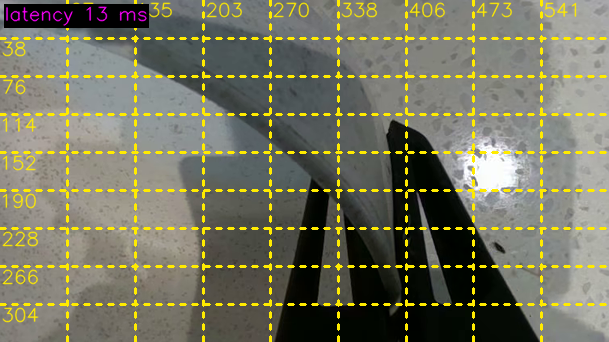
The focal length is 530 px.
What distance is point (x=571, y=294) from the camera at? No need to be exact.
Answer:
The distance between the lens and point (x=571, y=294) is 166 millimeters.
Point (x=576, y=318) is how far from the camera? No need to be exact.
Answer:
Seen from the camera, point (x=576, y=318) lies at a depth of 165 millimeters.
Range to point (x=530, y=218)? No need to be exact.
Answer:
In camera coordinates, point (x=530, y=218) has a depth of 168 millimeters.
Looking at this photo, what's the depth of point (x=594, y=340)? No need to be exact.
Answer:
Measured from the camera, point (x=594, y=340) is 165 millimeters away.
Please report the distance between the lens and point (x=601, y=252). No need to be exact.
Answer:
Seen from the camera, point (x=601, y=252) lies at a depth of 165 millimeters.
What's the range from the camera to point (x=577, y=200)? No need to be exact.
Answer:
Point (x=577, y=200) sits 167 millimeters from the camera.
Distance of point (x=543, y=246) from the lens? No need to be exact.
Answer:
Point (x=543, y=246) is at a depth of 167 millimeters.
